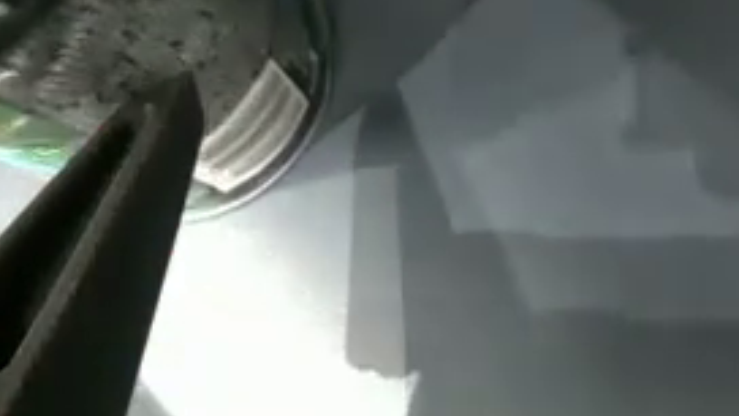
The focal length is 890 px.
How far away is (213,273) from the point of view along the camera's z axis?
21.2 cm

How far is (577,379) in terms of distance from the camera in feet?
0.642

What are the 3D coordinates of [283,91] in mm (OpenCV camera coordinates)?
(-17, -24, 184)

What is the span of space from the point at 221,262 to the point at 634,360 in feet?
0.315

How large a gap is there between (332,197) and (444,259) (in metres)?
0.030

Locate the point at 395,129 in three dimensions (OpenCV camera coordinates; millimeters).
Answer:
(7, -19, 212)

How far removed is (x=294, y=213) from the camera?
211 mm

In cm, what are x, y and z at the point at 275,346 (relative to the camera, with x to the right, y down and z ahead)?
(-2.0, 3.1, 20.7)

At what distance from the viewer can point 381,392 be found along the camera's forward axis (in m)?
0.202

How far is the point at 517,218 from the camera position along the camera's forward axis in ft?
0.669

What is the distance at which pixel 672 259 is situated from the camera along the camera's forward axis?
0.197 meters

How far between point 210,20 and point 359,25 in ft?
0.241

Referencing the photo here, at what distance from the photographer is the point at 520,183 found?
20.5cm

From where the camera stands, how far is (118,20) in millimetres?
130

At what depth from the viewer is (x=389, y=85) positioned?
0.702ft

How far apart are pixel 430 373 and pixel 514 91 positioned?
0.224ft

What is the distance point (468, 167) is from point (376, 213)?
0.94 inches

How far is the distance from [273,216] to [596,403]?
0.277ft
